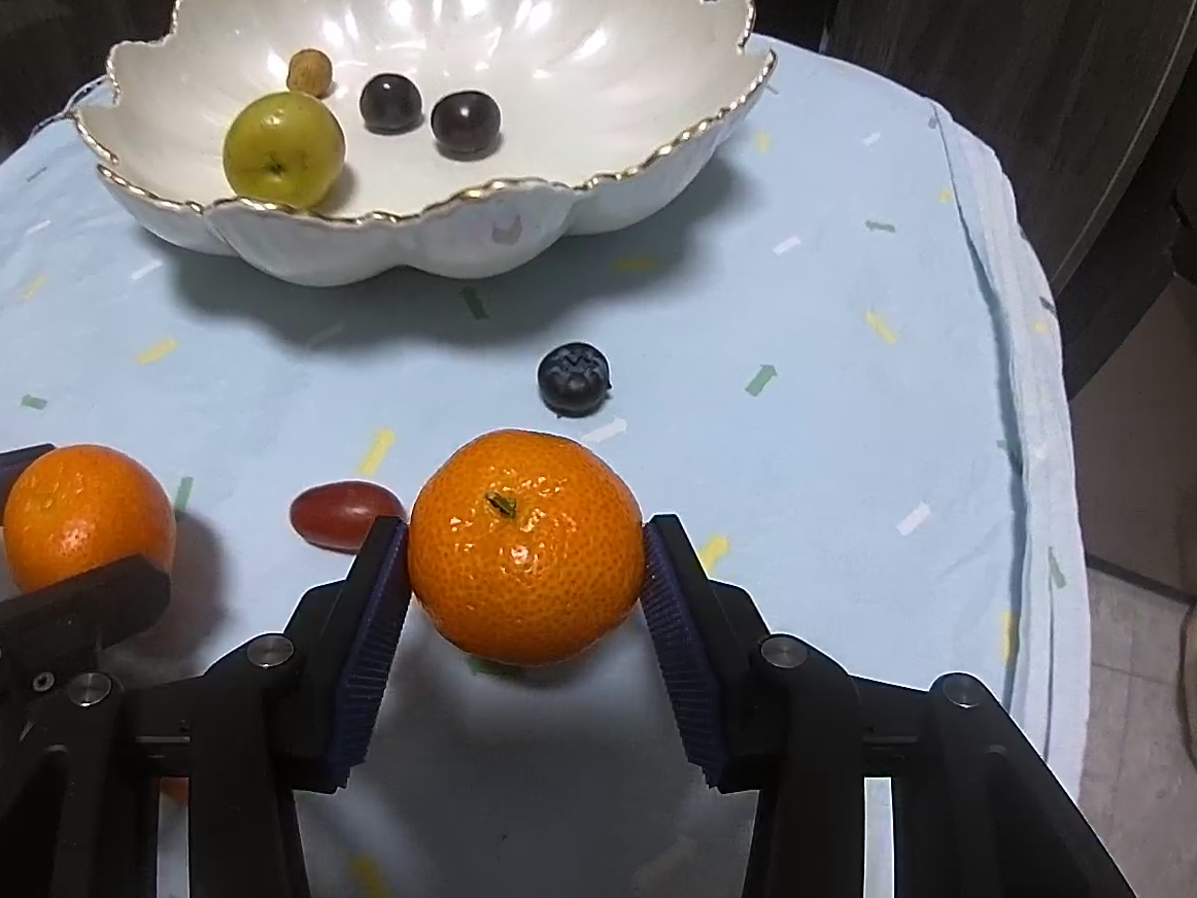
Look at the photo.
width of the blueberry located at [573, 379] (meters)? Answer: 0.021 m
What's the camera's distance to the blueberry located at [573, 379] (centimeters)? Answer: 17.9 cm
